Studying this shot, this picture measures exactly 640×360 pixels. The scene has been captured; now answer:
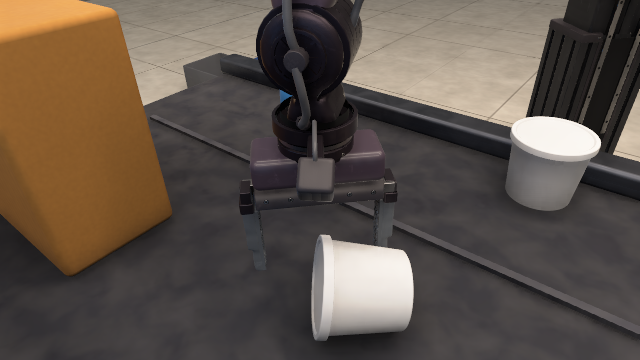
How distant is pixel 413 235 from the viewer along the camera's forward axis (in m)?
0.519

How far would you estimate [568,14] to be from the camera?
86.2cm

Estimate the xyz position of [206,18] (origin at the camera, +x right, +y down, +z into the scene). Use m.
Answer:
(-1.198, -1.705, 4.620)

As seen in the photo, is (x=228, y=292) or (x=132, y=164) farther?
(x=132, y=164)

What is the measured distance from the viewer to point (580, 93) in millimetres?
874

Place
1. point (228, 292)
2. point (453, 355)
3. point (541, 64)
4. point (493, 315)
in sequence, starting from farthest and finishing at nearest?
point (541, 64) > point (228, 292) > point (493, 315) > point (453, 355)

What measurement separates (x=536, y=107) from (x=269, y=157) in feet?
2.695

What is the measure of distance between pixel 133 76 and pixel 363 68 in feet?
9.685

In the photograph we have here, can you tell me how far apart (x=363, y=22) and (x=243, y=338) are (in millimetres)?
4298

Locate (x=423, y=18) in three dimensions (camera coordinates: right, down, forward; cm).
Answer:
(103.8, -162.0, 439.0)

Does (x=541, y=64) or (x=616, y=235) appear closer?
(x=616, y=235)

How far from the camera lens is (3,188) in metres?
0.472

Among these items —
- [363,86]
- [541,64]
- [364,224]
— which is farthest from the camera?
[363,86]

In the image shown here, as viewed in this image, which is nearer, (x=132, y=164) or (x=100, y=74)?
(x=100, y=74)

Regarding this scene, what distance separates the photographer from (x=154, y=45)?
3884 mm

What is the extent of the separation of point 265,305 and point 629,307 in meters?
0.361

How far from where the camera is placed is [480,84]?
9.717 feet

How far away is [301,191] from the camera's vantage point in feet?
0.900

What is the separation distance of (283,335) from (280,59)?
0.849ft

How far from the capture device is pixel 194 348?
0.406 m

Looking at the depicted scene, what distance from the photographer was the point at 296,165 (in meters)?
0.352

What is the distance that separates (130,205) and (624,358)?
0.520m

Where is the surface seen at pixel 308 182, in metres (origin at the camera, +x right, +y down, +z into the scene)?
(-0.007, 0.002, 0.274)
